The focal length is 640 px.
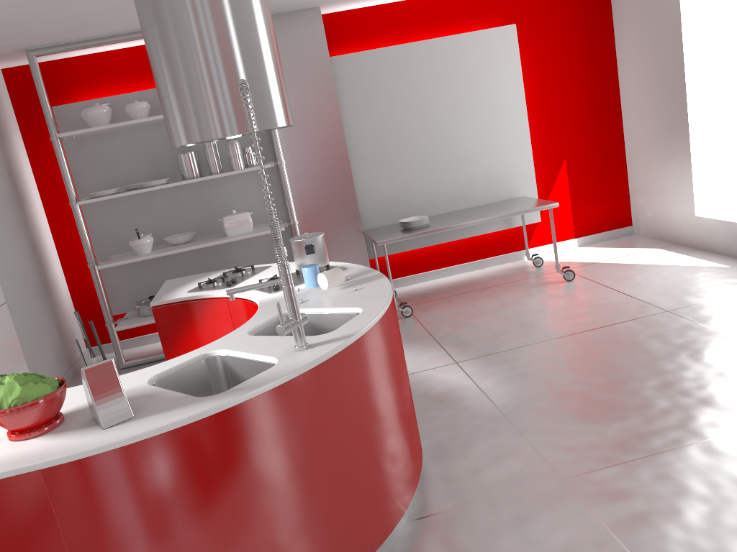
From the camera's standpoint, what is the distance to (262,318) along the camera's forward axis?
270 centimetres

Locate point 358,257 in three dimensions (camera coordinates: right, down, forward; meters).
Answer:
(-0.09, -0.17, 5.77)

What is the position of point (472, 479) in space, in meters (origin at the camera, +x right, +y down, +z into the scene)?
(0.46, 0.90, 2.80)

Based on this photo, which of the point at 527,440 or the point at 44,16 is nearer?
the point at 527,440

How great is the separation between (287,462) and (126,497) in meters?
0.48

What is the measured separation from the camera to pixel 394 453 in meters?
2.46

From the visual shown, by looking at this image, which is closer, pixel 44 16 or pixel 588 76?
pixel 44 16

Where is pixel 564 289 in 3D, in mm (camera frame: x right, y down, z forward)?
(1601, 109, 5211)

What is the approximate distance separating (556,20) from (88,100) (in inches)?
167

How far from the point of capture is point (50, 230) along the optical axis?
563cm

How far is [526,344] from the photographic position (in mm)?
4208

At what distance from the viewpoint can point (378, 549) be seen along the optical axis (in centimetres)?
239

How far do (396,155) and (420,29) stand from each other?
120 cm

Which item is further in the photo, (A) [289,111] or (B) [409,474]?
(A) [289,111]

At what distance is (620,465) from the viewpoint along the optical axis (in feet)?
8.86

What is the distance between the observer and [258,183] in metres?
5.56

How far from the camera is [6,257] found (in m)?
4.63

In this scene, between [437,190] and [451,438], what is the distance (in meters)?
3.09

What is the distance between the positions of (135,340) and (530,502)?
173 inches

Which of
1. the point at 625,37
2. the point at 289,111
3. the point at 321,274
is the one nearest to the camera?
the point at 321,274

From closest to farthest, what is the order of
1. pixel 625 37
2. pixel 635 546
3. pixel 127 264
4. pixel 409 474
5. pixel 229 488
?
pixel 229 488 < pixel 635 546 < pixel 409 474 < pixel 127 264 < pixel 625 37

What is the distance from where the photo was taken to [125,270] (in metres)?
5.52

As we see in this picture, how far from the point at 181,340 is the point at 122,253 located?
7.54 ft
